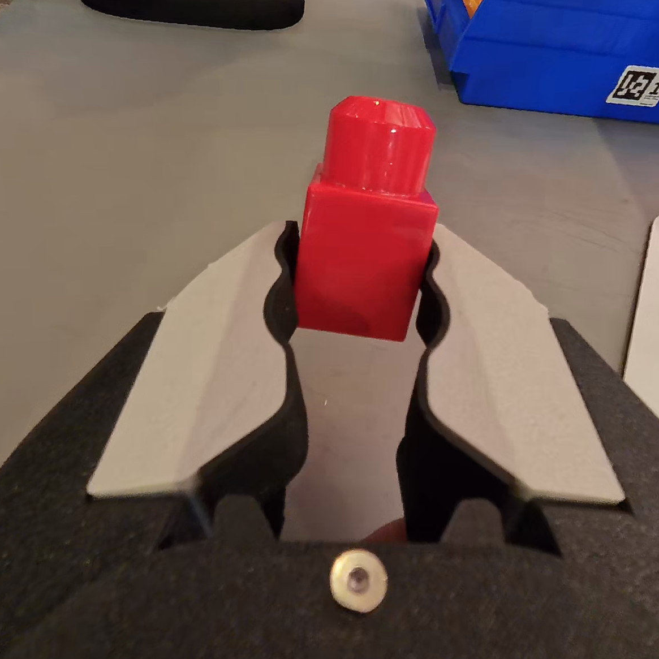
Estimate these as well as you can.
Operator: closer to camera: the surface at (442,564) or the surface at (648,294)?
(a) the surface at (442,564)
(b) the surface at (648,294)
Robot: (a) the surface at (442,564)
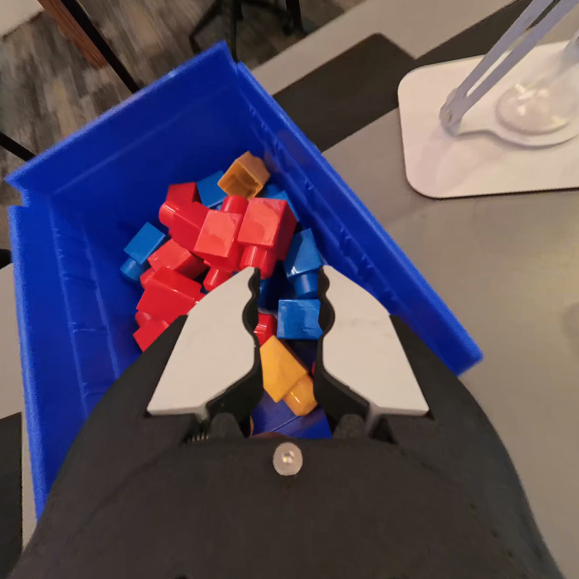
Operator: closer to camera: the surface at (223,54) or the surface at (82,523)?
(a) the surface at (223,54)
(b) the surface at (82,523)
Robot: (b) the surface at (82,523)
